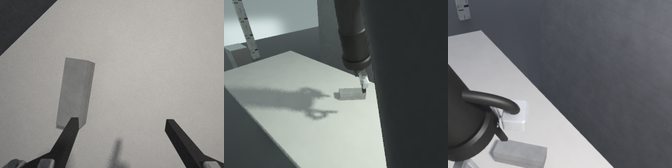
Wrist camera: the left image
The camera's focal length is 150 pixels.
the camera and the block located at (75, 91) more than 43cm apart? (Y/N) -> N
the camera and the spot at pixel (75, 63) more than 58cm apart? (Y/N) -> N
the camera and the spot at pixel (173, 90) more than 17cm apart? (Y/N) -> Y
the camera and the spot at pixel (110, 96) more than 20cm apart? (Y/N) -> Y
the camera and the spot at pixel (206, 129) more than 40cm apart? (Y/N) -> N
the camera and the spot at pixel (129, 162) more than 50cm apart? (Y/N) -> N
